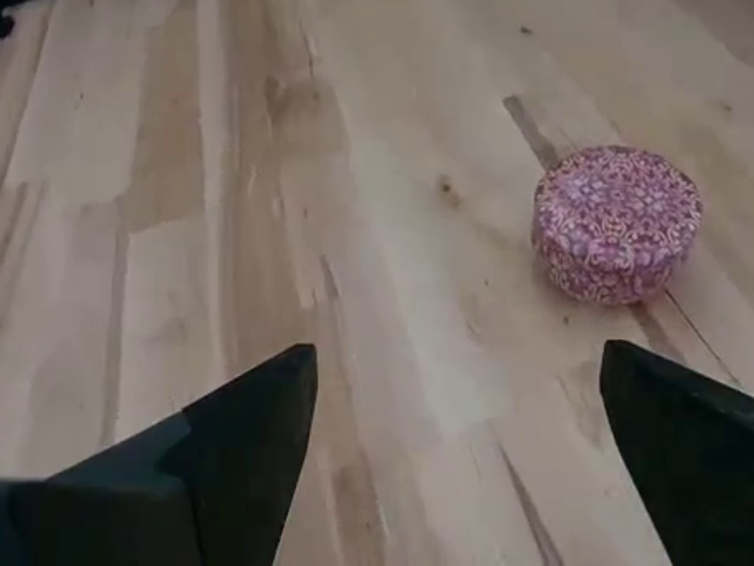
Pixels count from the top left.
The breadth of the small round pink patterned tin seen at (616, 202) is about 5.7 centimeters.
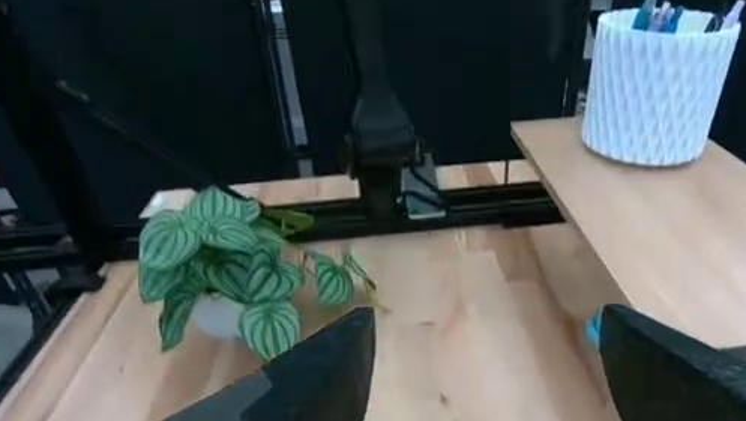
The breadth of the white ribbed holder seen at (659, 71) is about 11.3 centimeters.
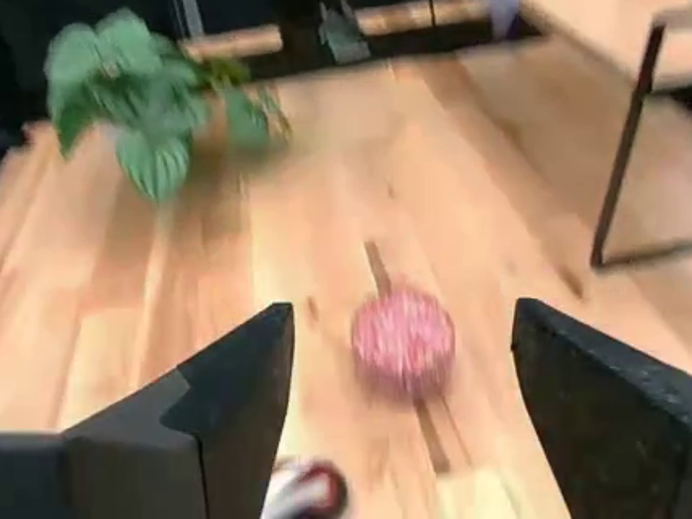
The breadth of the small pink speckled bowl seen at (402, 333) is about 5.9 centimeters.
